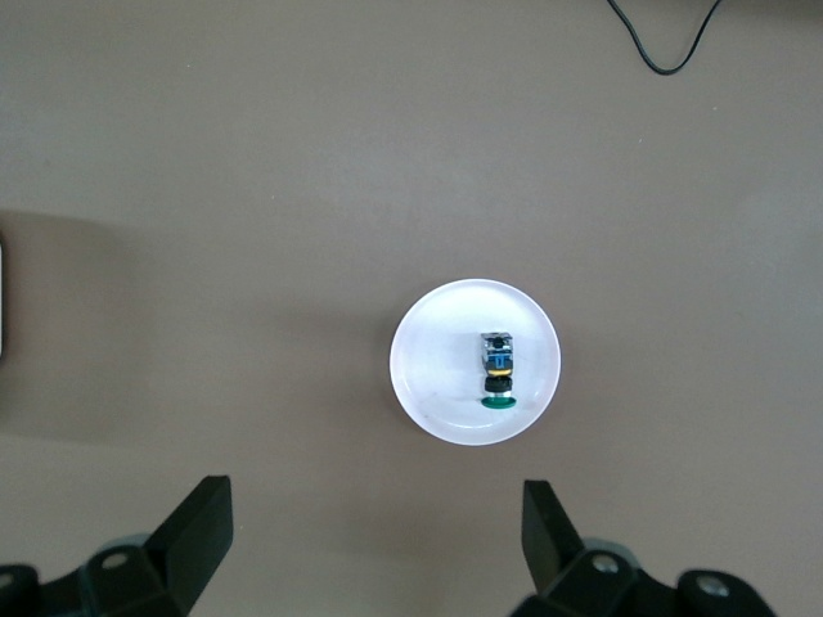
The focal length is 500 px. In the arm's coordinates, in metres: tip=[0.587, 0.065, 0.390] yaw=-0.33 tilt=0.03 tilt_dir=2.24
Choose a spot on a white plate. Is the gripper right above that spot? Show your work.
White plate: pixel (435, 365)
Spot straight below the gripper: (411, 330)
Error right in the picture ≈ 0.026 m
Error up in the picture ≈ -0.041 m
Picture right, in the arm's axes = (cos(yaw), sin(yaw)) = (cos(-0.33), sin(-0.33)) = (0.946, -0.324)
Picture up, in the arm's axes = (-sin(yaw), cos(yaw)) = (0.324, 0.946)
Move = error right × picture right + error up × picture up = 0.026 × (0.946, -0.324) + (-0.041) × (0.324, 0.946) = (0.011, -0.047) m
Target = tip + move = (0.587, 0.065) + (0.011, -0.047) = (0.598, 0.018) m
Distance to move = √(0.011² + (-0.047)²) = 0.048 m
Lined up (within 0.02 m)? 0.048 ≥ 0.02, so no
